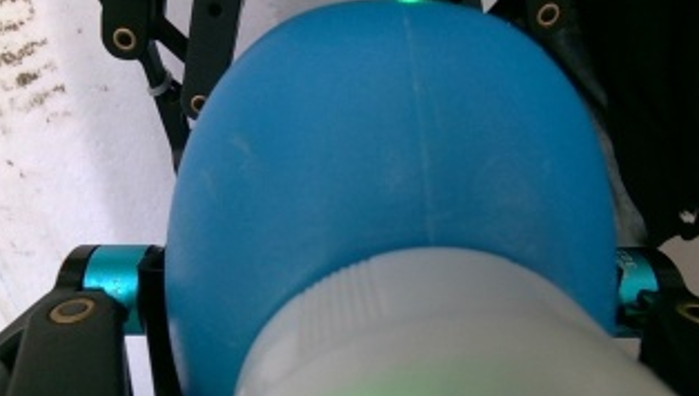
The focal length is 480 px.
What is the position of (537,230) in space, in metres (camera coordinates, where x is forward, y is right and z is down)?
(0.081, 0.031, 0.005)

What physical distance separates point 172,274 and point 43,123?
0.628 ft

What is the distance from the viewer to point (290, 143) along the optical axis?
0.08 m

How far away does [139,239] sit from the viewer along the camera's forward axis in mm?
251

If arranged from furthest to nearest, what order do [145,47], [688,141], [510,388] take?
[688,141], [145,47], [510,388]

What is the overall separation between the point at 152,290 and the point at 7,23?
0.20 meters

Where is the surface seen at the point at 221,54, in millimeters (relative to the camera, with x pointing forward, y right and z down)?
(129, -35, -39)

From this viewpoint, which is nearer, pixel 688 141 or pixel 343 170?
pixel 343 170

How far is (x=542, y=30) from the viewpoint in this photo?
13.0cm

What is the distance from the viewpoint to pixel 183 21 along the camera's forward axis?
0.22 m

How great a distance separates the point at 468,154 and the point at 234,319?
47 mm

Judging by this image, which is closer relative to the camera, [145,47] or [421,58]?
[421,58]

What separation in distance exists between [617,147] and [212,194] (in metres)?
0.36

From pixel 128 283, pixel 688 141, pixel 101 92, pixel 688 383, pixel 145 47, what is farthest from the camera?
pixel 688 141

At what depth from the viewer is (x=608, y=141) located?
37.4cm

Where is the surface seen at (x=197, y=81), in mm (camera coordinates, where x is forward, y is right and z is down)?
(130, -42, -32)

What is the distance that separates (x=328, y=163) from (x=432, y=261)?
0.02 meters

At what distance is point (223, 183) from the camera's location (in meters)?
0.08

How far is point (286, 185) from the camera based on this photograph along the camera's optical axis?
0.256 ft

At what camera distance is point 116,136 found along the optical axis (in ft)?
0.77

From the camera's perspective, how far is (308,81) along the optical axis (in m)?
0.08

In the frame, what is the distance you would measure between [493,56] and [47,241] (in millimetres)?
253

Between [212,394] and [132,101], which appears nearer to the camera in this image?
[212,394]
